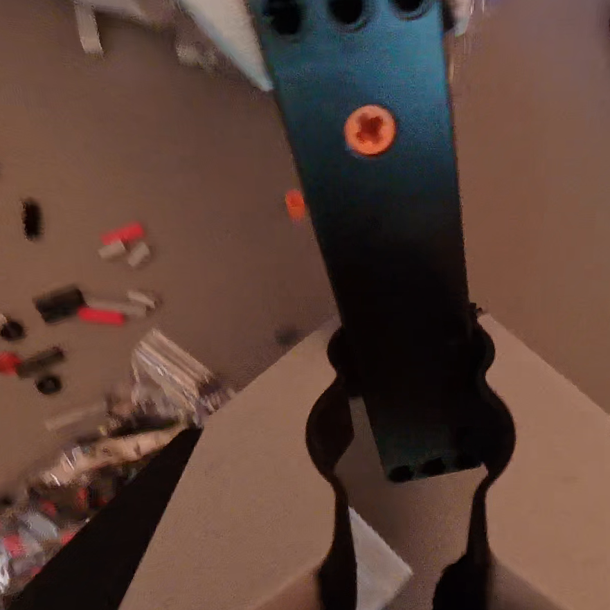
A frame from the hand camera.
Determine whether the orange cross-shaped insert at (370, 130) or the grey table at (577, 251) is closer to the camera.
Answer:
The orange cross-shaped insert.
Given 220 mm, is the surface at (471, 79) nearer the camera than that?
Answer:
Nope.
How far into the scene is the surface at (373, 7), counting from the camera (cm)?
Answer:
8.1 cm.
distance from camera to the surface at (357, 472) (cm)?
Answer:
20.7 cm.
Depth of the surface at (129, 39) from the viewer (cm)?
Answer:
30.6 cm.
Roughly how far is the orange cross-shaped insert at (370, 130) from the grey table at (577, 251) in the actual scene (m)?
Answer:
0.192 m.
